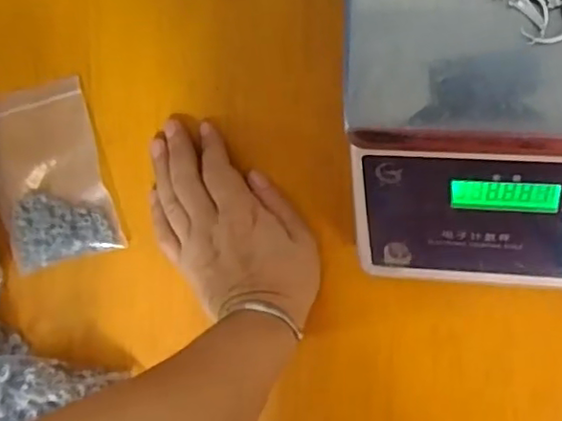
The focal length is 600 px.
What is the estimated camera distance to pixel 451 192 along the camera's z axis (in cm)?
31.8

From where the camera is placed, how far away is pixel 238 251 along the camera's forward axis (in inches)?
15.22

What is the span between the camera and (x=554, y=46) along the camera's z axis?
0.25 m

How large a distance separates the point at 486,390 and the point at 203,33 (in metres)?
0.30

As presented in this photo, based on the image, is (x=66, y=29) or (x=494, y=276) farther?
(x=66, y=29)

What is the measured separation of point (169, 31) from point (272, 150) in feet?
0.35

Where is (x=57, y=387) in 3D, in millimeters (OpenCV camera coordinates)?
(-145, 114, 447)

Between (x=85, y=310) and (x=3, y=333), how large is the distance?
0.06m

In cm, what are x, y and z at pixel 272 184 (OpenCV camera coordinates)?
(-0.5, -1.8, 40.5)

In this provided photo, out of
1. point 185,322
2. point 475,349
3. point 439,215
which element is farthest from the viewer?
point 185,322

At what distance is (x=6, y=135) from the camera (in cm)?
44.4

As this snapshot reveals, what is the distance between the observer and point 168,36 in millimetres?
412

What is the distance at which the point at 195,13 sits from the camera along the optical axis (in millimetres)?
404

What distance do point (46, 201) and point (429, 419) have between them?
0.30m

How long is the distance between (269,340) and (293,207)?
0.09m

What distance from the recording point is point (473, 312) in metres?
0.39

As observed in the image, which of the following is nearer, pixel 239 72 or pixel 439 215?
pixel 439 215

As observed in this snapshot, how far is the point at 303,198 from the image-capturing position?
407mm

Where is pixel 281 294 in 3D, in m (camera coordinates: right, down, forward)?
(0.001, 0.050, 0.383)

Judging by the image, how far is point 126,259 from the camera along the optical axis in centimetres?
44.2

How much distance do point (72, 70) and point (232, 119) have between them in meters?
0.11

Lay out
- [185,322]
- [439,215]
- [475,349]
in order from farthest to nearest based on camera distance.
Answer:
[185,322] > [475,349] > [439,215]

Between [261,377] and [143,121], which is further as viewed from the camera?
[143,121]
